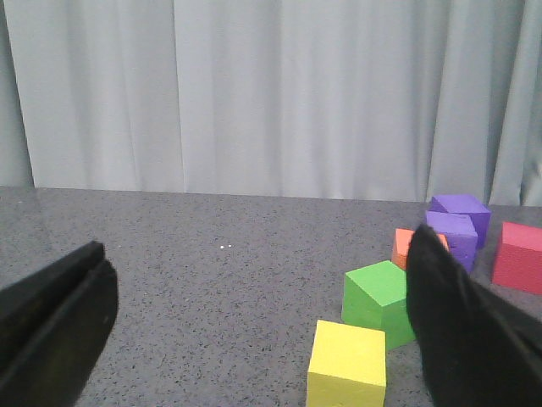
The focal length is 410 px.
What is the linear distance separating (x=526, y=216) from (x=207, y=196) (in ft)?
1.83

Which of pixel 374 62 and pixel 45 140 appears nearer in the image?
pixel 374 62

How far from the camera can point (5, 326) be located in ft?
0.20

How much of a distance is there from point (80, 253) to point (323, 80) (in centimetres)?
64.6

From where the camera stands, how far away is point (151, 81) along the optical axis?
711mm

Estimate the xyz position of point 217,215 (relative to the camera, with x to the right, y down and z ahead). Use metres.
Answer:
(-0.093, 0.053, 0.705)

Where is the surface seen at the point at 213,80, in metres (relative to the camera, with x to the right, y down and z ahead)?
(-0.098, -0.175, 0.702)

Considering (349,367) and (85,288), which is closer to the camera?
(85,288)

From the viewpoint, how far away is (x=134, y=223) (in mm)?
678

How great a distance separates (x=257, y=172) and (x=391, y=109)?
0.847 ft

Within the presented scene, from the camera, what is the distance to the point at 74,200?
757 mm

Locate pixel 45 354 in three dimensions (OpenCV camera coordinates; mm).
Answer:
(-37, 28, 69)

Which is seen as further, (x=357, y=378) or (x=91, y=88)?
(x=91, y=88)

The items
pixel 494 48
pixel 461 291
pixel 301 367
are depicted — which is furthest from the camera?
pixel 494 48

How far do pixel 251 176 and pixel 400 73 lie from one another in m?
0.31

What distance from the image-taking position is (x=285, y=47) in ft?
2.22

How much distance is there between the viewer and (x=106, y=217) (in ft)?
2.29

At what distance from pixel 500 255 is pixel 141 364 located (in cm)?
43.5

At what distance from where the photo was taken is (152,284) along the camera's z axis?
53.1 centimetres

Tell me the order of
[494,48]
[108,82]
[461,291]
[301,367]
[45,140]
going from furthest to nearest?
[45,140] → [108,82] → [494,48] → [301,367] → [461,291]

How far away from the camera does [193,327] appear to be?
0.46 metres

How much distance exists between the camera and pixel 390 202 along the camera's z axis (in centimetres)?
75.8

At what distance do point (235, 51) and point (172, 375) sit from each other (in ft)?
1.62
